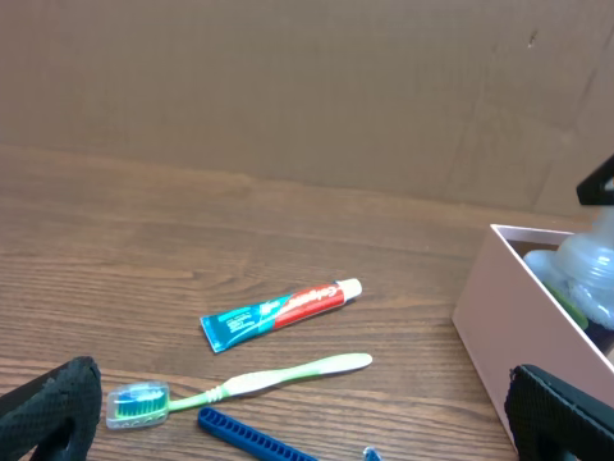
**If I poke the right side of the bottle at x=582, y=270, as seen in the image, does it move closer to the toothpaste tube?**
Yes.

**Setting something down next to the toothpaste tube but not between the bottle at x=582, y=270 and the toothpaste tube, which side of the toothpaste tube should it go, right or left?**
Left.

